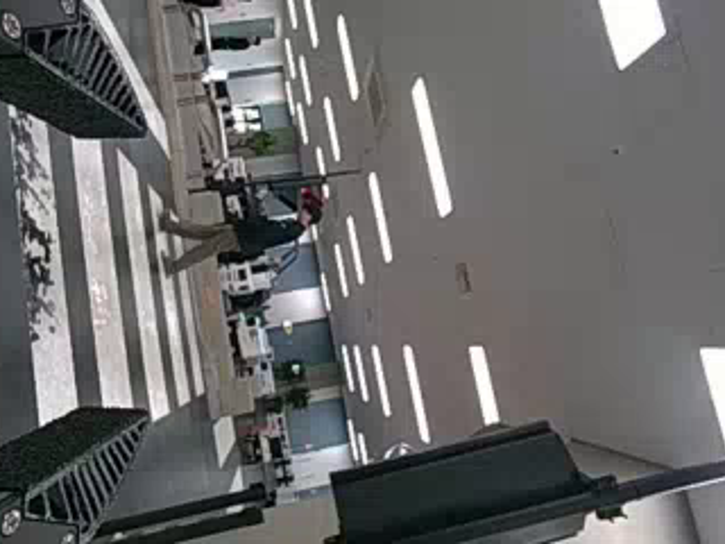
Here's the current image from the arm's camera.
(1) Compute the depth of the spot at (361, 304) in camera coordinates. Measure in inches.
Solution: Depth: 367.6 inches.
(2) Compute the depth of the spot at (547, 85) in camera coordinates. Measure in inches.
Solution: Depth: 106.2 inches.
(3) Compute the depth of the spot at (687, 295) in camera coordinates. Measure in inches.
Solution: Depth: 80.4 inches.
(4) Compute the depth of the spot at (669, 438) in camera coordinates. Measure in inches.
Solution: Depth: 89.5 inches.
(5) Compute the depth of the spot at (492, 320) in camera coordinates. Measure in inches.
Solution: Depth: 153.6 inches.
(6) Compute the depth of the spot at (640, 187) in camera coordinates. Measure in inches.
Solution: Depth: 85.7 inches.
